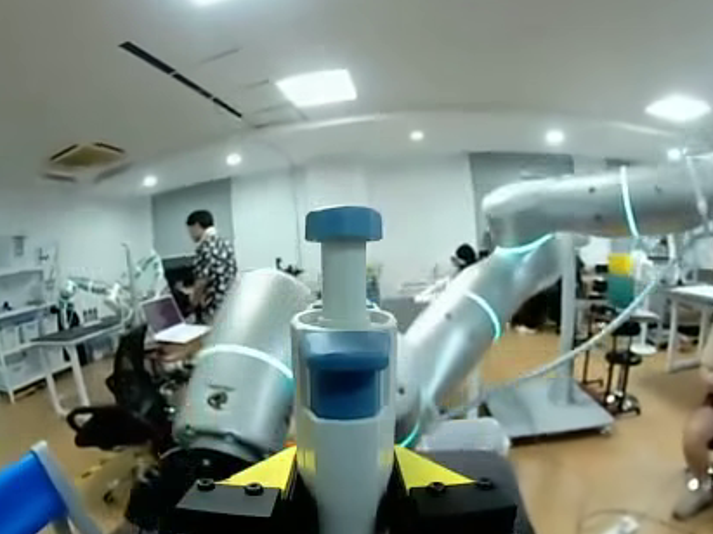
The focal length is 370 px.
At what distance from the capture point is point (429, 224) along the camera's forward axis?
528.0 cm

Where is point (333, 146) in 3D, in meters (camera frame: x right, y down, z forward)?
(-0.280, -1.575, 4.613)

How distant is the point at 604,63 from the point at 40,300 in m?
6.521

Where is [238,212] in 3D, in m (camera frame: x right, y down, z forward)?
(-1.867, -0.905, 5.653)

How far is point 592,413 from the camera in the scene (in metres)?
1.890

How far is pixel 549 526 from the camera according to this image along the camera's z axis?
115.0 cm

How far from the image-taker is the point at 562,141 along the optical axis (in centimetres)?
425.4

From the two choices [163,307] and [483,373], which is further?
[483,373]

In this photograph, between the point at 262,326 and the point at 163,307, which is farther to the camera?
the point at 163,307

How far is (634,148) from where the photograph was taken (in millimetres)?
4011

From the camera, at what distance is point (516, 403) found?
2249 millimetres

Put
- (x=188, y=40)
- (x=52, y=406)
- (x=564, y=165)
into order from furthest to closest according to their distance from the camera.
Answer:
(x=564, y=165) > (x=52, y=406) > (x=188, y=40)

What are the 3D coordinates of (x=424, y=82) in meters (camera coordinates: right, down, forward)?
(0.614, -1.686, 3.005)

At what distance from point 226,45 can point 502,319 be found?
2.452 metres

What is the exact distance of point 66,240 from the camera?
13.019 feet

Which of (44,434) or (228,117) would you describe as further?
(228,117)

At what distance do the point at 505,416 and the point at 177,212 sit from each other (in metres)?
5.834

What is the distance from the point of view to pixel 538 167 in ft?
16.588

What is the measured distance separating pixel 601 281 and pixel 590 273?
2.784ft

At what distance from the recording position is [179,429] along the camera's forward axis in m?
0.239

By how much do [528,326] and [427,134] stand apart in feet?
9.473

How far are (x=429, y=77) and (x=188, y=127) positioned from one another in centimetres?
241.0

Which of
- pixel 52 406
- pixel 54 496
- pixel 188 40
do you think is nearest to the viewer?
pixel 54 496
